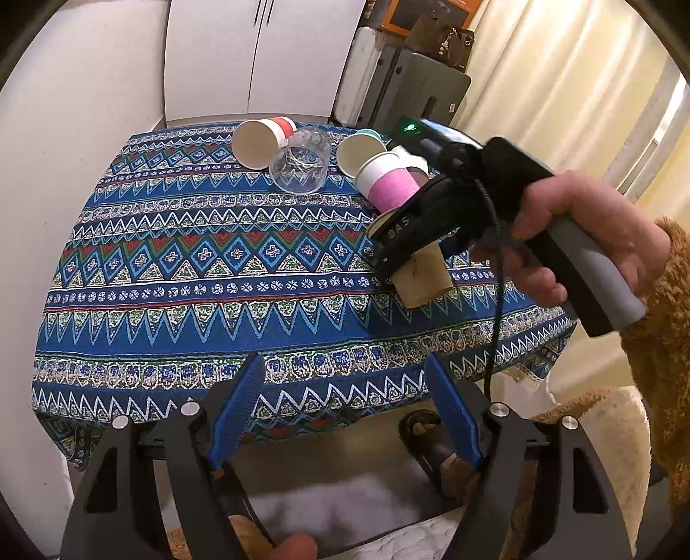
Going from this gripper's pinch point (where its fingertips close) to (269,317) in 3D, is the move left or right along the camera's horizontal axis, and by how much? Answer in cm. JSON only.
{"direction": "left", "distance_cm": 6.7}

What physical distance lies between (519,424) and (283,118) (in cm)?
43.8

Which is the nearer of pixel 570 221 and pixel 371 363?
pixel 570 221

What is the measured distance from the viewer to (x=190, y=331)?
19.6 cm

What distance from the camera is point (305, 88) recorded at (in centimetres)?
118.5

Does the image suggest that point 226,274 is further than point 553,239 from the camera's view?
Yes

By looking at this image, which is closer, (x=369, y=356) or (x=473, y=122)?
(x=369, y=356)

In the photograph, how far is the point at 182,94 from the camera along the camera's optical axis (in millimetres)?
948

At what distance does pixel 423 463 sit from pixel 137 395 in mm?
625

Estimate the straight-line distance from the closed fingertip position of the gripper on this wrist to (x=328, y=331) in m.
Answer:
0.104

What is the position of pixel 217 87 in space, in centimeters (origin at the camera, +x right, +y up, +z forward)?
(-70.0, 108.9, 100.5)

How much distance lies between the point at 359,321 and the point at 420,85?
114.2 cm

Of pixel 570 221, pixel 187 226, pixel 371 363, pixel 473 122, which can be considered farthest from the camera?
pixel 473 122

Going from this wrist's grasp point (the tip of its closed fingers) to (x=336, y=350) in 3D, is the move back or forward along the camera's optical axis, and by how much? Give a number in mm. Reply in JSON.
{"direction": "forward", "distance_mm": 94}

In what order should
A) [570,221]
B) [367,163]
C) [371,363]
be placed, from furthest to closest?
[367,163]
[371,363]
[570,221]

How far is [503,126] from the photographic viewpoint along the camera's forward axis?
33.03 inches

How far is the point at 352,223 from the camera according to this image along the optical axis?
0.316 meters

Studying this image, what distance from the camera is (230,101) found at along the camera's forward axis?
3.632 feet

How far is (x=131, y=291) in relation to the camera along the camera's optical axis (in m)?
0.194

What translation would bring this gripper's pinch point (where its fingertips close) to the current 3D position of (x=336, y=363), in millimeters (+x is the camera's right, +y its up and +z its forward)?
(-9, -28, 87)

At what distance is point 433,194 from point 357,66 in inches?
56.85

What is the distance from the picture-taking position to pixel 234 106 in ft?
3.771

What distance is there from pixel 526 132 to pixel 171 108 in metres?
1.761

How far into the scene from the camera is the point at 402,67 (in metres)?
0.819

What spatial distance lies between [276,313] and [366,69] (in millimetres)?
1396

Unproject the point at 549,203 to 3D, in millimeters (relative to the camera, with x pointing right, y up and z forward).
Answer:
(111, 47, 109)

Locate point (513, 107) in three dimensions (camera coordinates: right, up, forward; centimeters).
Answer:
(69.8, 76.1, 75.3)
